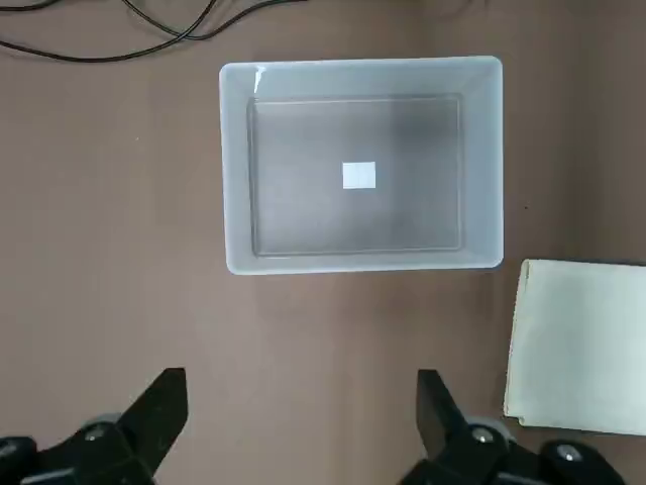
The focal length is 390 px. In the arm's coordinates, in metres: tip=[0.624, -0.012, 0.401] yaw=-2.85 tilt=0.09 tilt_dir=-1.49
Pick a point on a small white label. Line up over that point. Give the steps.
Small white label: at (359, 176)
Going straight down, the gripper lands at: (318, 273)
Error right in the picture ≈ 0.059 m
Error up in the picture ≈ 0.136 m
Picture right, in the arm's axes = (cos(yaw), sin(yaw)) = (cos(-2.85), sin(-2.85)) = (-0.958, -0.287)
Picture up, in the arm's axes = (-sin(yaw), cos(yaw)) = (0.287, -0.958)
Move = error right * picture right + error up * picture up = 0.059 * (-0.958, -0.287) + 0.136 * (0.287, -0.958) = (-0.017, -0.147) m
Target = tip + move = (0.624, -0.012) + (-0.017, -0.147) = (0.607, -0.159) m
Distance to move = sqrt((-0.017)^2 + (-0.147)^2) = 0.148 m
Lined up already (within 0.02 m)? 0.148 >= 0.02, so no
